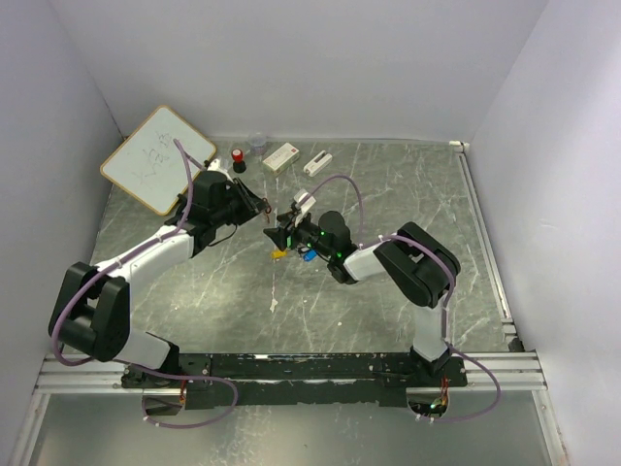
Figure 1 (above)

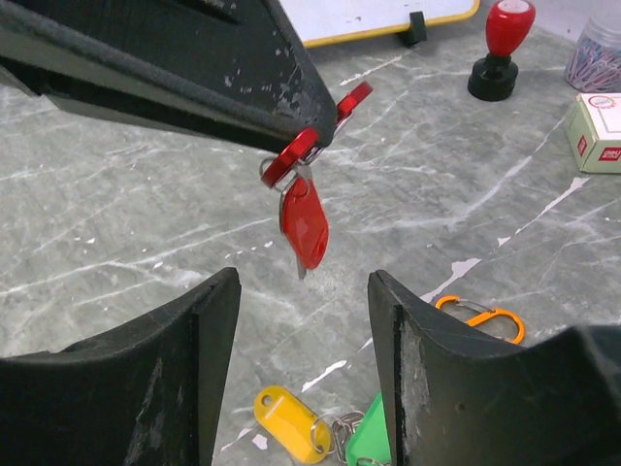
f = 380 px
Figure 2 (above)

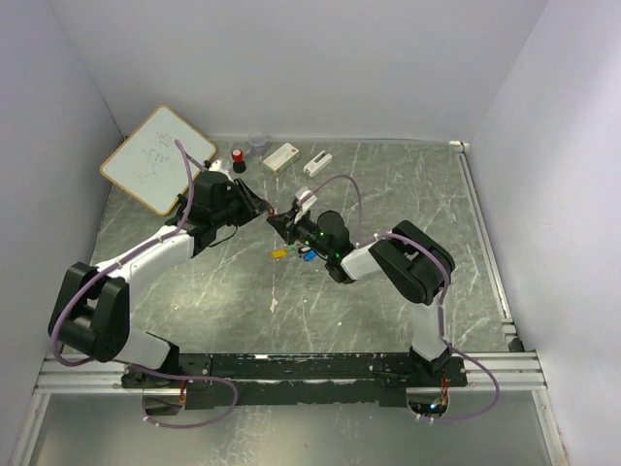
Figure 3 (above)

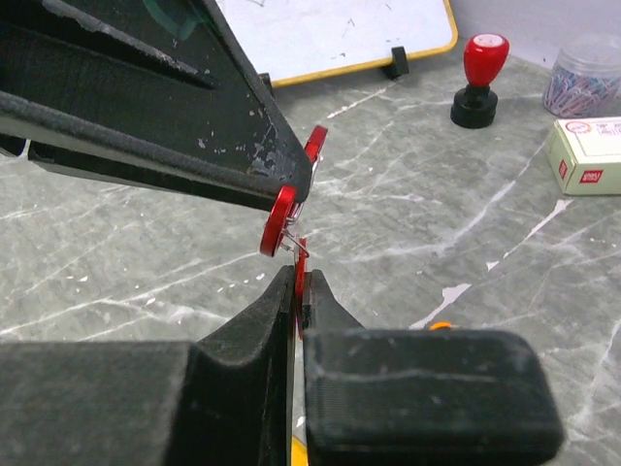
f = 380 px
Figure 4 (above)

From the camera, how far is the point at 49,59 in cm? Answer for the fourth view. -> 7.8
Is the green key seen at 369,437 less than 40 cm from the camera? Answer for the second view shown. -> yes
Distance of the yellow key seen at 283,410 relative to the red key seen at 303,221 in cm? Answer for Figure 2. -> 13.7
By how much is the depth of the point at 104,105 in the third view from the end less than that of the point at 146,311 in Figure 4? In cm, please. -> 16.0
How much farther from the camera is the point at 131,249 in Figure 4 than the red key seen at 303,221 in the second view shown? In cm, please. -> 19.6
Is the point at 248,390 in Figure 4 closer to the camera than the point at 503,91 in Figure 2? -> yes
